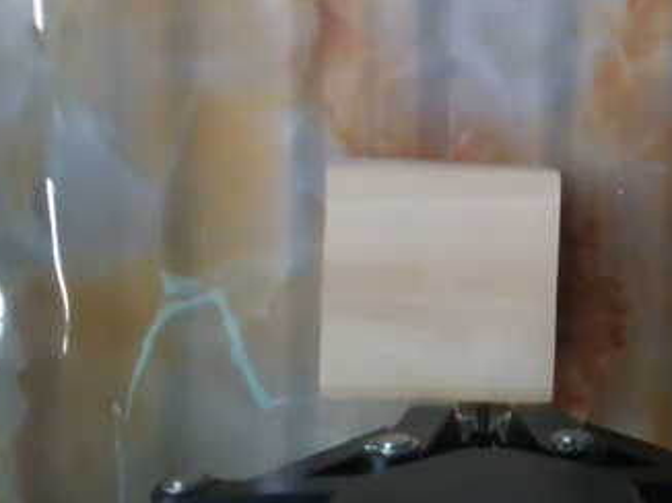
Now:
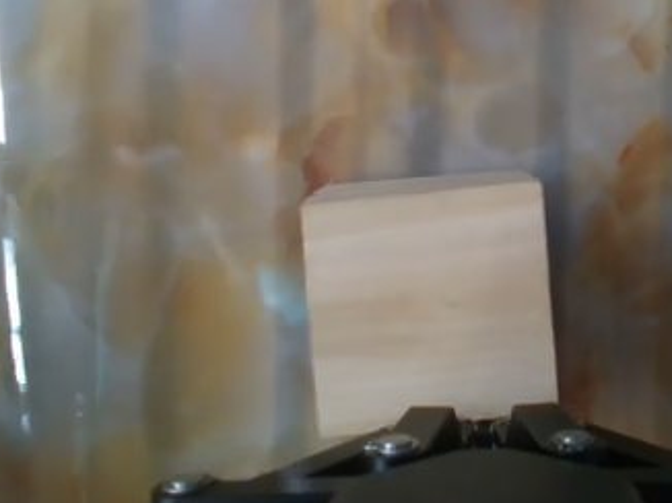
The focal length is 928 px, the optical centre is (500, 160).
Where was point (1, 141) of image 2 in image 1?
out of view
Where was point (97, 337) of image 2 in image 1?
[117, 163]
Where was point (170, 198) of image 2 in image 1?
[188, 31]
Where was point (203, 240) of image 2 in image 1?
[219, 72]
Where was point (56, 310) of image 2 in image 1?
[79, 135]
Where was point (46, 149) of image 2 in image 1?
out of view
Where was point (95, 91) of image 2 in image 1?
out of view
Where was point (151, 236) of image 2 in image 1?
[170, 66]
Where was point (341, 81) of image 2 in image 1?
out of view
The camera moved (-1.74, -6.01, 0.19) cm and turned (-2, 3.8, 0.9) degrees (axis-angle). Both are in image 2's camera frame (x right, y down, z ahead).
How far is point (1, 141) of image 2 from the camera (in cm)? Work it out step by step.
In image 1: out of view, so can't triangulate
Depth by eye ≈ 27.4 cm
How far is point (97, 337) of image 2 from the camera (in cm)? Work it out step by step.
In image 1: (117, 163)
Lens distortion: small
Without the rotation = (117, 163) rotated by (2, -3.8, -0.9) degrees = (43, 137)
Parallax in y = 137 − 337 = -200 px
Pixels from centre = 137 − 160 = -23 px
Depth = (focal length × move down − pixels from centre × move ahead) / parallax = (928 × (-6.01) − (-23) × 0.19) / (-200) = (-5577.28 − (-4.37)) / (-200) = -5572.91 / (-200) = 27.9 cm
